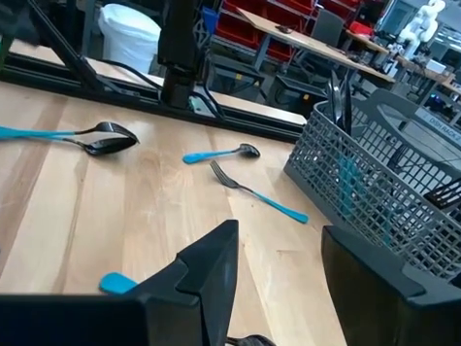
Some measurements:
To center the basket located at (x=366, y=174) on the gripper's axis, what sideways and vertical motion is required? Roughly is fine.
It's 0.15 metres right and 0.10 metres down.
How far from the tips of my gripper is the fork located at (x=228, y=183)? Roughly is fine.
Looks like 0.38 metres.
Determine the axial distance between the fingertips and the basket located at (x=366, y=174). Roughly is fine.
0.33 metres along the approach axis.
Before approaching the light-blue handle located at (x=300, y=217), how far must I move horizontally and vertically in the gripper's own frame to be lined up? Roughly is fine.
Move 0.06 metres right and 0.18 metres down.
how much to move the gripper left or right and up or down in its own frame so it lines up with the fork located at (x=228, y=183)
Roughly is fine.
Move 0.05 metres left and 0.12 metres down.
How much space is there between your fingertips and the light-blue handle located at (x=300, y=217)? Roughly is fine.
0.39 metres.
